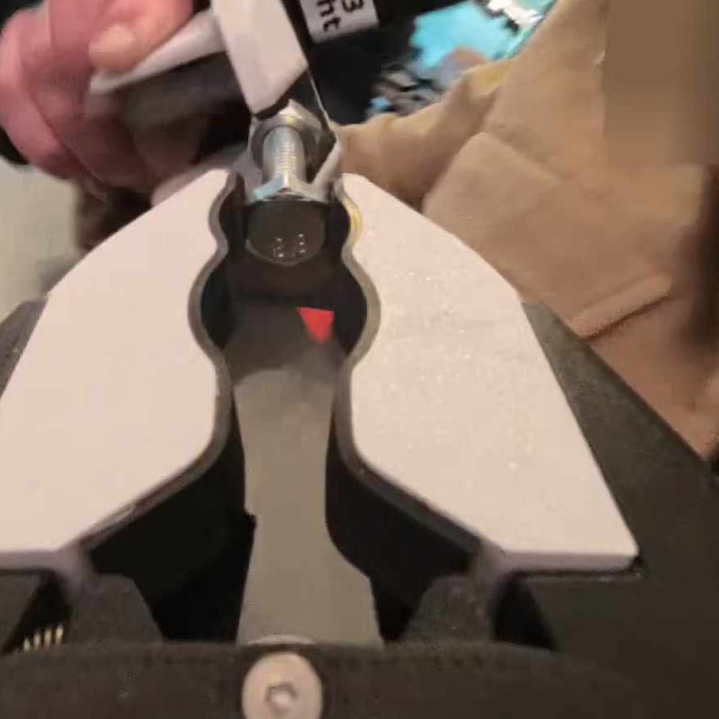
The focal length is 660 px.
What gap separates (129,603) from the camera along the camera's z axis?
61mm

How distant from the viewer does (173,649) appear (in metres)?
0.056

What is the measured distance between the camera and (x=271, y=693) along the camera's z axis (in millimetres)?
56

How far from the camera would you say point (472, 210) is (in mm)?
351

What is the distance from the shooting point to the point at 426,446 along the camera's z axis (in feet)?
0.253

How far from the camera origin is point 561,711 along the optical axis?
56 millimetres

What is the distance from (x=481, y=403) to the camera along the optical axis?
0.270 ft

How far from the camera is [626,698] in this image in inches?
2.26

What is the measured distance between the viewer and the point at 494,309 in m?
0.094
